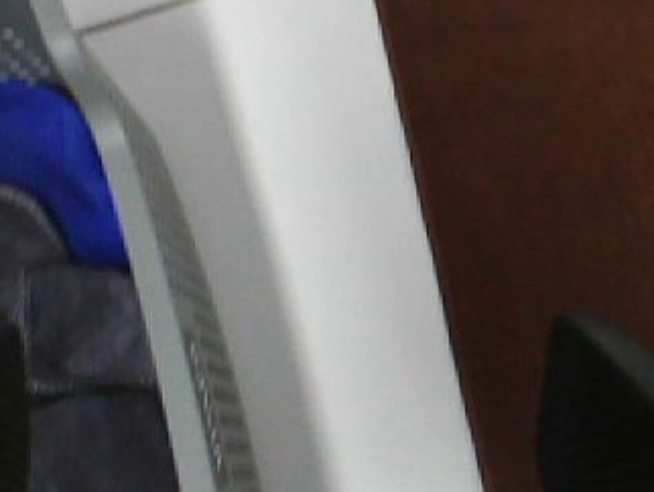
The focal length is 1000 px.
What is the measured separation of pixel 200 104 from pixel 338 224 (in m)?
0.10

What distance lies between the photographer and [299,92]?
50.3 centimetres

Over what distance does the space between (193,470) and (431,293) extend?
0.622 feet

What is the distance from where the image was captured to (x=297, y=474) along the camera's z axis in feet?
1.54

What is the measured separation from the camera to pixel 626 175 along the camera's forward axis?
47.7cm

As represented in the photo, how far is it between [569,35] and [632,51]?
30 millimetres

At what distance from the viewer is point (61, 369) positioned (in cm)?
40.8

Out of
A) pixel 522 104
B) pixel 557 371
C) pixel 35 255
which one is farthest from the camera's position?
pixel 522 104

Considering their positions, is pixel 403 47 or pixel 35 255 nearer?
pixel 35 255

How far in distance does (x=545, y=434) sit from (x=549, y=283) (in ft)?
1.17

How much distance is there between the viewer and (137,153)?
361mm

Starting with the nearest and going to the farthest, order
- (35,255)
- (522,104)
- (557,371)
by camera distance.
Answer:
(557,371), (35,255), (522,104)

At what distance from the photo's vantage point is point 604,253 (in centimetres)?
47.2

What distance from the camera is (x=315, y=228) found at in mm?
489

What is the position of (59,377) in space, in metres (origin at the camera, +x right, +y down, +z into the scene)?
(-0.107, 0.052, 0.407)

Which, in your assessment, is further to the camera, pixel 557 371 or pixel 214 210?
pixel 214 210

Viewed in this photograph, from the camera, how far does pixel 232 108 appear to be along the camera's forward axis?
0.51 m

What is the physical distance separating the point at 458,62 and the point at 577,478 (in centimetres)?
40.2

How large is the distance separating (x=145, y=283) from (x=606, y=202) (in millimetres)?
243

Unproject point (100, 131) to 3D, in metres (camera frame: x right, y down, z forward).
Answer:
(-0.076, -0.038, 0.332)

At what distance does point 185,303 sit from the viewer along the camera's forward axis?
0.36m

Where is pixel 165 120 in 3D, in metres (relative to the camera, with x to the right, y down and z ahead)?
(-0.083, -0.064, 0.507)
